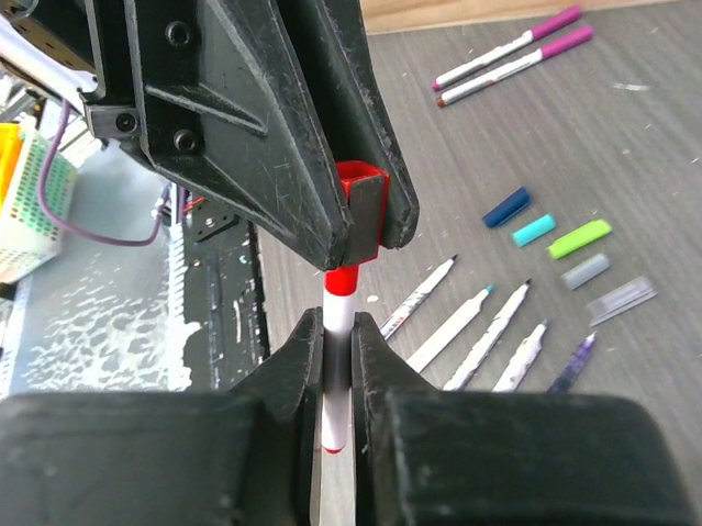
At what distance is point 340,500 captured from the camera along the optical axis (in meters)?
0.329

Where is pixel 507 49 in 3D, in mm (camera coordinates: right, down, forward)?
(148, -203, 412)

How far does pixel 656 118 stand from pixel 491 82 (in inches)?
5.60

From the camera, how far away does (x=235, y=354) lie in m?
0.438

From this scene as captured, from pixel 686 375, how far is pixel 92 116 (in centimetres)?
32.8

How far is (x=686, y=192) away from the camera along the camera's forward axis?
0.298 metres

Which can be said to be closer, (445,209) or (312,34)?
(312,34)

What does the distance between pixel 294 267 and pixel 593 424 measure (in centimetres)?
42.0

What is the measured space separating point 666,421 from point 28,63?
0.866 metres

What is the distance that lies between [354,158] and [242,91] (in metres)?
0.033

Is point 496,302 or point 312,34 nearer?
point 312,34

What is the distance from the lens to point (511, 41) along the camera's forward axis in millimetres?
423

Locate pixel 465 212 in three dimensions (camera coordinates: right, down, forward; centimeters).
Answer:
(9.9, -4.4, 37.5)

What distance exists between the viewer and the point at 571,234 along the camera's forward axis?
315mm

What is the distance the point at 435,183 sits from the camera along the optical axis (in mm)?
401

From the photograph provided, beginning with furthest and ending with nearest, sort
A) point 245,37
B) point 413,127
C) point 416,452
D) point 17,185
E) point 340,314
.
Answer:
point 17,185
point 413,127
point 340,314
point 245,37
point 416,452

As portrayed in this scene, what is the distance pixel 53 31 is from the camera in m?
0.207

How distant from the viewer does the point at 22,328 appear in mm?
668

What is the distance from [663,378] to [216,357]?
380 mm

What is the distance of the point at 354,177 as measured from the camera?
0.325 feet

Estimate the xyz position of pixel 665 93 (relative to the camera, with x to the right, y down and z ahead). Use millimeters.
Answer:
(240, -129, 331)

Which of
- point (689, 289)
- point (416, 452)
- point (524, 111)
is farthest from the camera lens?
point (524, 111)
